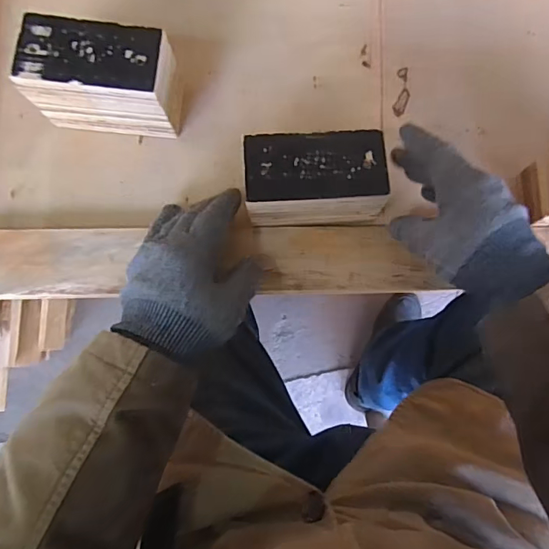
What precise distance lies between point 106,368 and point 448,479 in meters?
0.298

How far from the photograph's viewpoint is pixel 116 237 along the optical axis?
43.7 cm

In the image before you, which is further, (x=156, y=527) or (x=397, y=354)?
(x=397, y=354)

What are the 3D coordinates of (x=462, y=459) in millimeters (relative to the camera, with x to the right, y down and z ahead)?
(170, 163, 415)

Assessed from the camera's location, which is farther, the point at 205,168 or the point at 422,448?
the point at 205,168

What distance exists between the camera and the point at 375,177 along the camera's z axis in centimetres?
37.4

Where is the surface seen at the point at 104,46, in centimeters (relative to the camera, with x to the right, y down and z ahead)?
(-13.7, -18.8, 38.6)

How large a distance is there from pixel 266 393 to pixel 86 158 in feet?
1.011

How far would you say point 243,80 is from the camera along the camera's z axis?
478mm

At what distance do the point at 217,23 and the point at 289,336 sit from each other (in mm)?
712

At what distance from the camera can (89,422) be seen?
0.316 metres

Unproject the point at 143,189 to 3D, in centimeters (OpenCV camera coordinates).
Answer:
(-12.4, -8.5, 46.6)

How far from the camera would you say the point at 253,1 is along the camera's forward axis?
0.479 meters

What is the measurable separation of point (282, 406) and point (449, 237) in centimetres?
30.3

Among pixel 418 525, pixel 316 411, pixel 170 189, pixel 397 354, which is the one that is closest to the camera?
pixel 418 525

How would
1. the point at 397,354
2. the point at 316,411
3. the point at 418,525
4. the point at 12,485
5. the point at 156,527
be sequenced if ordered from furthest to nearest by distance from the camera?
1. the point at 316,411
2. the point at 397,354
3. the point at 156,527
4. the point at 418,525
5. the point at 12,485

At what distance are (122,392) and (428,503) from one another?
0.250 m

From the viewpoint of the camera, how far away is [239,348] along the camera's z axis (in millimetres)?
529

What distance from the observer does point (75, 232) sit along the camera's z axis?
444mm

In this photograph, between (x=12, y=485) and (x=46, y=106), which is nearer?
(x=12, y=485)

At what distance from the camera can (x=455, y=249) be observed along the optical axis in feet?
1.074

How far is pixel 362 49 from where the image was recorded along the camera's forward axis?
48.1cm

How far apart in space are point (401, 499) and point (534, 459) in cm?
10.7
